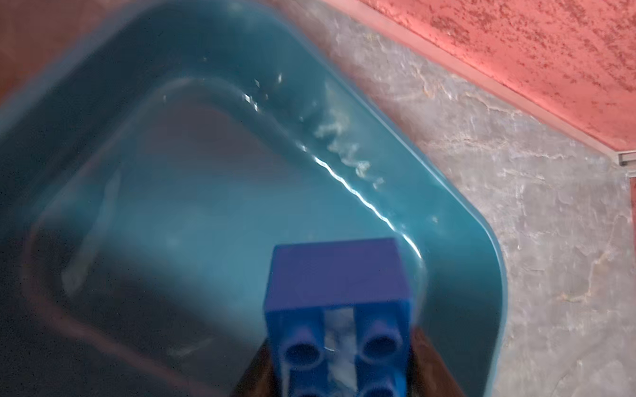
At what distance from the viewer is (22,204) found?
0.444 feet

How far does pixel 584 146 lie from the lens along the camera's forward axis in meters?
0.394

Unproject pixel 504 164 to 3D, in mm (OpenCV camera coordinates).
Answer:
(193, -33, 313)

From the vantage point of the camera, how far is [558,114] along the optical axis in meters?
0.404

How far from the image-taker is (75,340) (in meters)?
0.154

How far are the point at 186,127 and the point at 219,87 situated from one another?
0.090 feet

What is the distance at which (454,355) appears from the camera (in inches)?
8.09

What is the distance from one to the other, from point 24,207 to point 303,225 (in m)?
0.127

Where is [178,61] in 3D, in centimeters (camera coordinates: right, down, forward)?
(-7.0, -6.5, 16.2)

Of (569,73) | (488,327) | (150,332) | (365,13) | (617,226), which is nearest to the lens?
(150,332)

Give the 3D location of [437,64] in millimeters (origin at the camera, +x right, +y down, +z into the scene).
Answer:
(113, -119, 283)

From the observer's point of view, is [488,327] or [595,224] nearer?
[488,327]

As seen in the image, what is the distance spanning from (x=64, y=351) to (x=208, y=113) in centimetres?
11.7

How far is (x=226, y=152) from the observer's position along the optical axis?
18.7cm

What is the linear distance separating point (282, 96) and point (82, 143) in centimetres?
9.4

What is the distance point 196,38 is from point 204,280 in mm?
114

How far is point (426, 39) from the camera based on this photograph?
297 mm

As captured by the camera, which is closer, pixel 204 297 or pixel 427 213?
pixel 204 297

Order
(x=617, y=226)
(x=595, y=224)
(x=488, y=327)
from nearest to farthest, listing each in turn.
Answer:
1. (x=488, y=327)
2. (x=595, y=224)
3. (x=617, y=226)

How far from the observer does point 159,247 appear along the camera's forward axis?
17.2 cm

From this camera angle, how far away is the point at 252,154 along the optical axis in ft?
0.636

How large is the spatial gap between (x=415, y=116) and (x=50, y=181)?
235 mm
